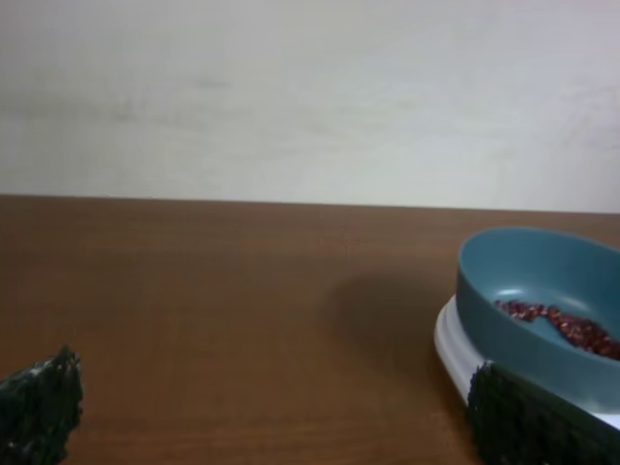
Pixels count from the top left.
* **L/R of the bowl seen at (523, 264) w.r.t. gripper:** right
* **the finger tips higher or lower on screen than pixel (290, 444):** higher
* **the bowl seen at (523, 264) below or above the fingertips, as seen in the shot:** above
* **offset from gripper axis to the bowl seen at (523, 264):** right by 0.220 m, down by 0.121 m
